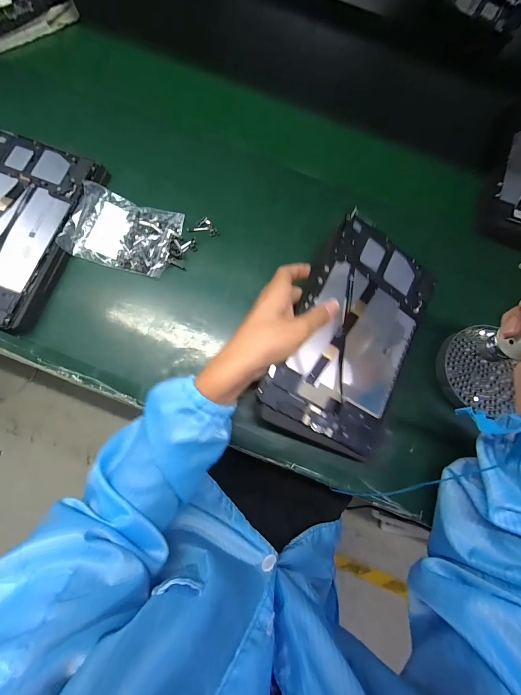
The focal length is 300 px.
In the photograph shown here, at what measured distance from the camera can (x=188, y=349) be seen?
1.246 feet

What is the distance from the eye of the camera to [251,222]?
42.0 cm

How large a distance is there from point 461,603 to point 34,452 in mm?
1224

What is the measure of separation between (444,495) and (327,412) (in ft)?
0.516

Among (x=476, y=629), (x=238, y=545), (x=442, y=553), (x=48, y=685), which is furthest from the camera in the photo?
(x=238, y=545)

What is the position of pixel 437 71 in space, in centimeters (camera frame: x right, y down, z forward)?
(38.1, -59.2, 63.8)

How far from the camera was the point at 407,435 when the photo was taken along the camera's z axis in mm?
365

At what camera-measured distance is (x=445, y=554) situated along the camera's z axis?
31.7 centimetres

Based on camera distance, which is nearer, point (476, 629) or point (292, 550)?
point (476, 629)

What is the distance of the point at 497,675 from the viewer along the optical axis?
0.768ft

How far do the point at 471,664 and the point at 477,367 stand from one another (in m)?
0.289

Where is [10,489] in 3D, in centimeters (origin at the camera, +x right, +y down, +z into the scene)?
(-82.5, 46.6, 97.9)

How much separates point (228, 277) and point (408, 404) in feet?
0.937

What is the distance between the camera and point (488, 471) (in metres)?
0.283

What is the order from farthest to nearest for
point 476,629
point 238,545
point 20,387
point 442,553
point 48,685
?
point 20,387 → point 238,545 → point 442,553 → point 476,629 → point 48,685

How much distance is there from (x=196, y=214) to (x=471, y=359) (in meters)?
0.412

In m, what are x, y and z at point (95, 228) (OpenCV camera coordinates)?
(-0.220, -0.158, 0.395)

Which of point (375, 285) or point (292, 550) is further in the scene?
point (292, 550)

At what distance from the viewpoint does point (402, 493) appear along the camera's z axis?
1.156 feet

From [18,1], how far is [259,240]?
520 millimetres

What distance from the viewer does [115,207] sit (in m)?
0.401

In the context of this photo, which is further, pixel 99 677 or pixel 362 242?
pixel 362 242

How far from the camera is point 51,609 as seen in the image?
0.200 m
